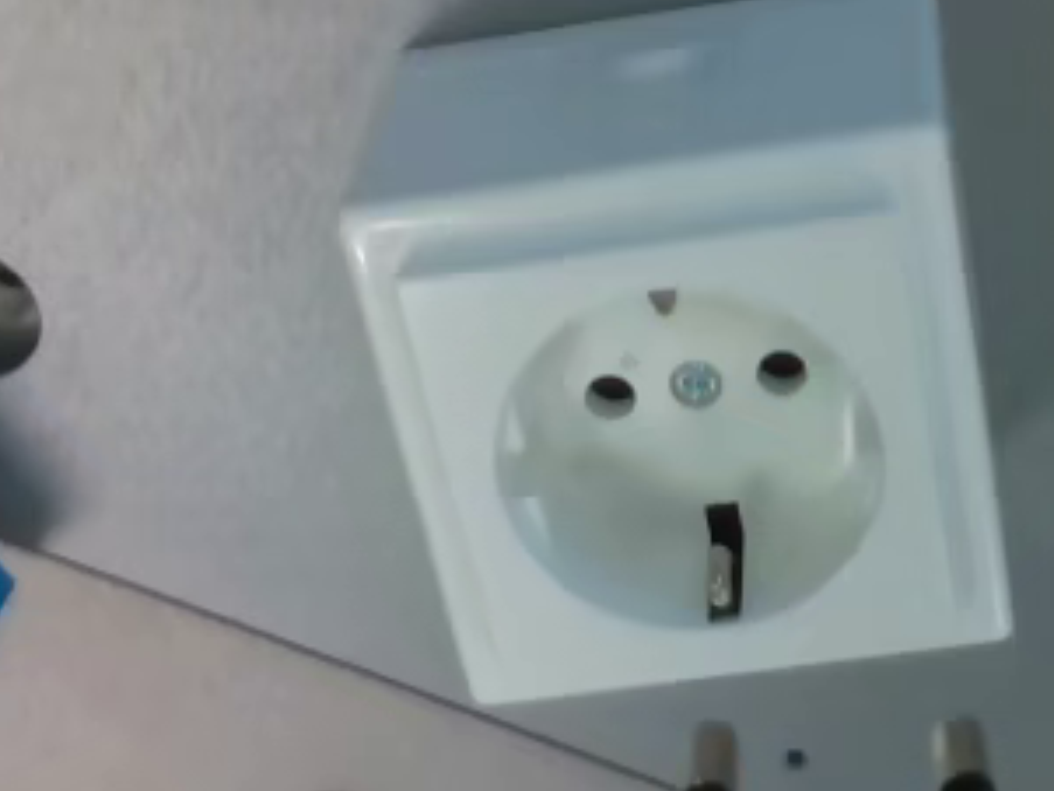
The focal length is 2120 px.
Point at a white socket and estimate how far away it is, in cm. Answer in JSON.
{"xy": [660, 267], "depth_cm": 20.5}
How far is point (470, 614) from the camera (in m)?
0.23
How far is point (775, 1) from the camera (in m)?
0.24
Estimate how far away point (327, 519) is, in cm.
27.9
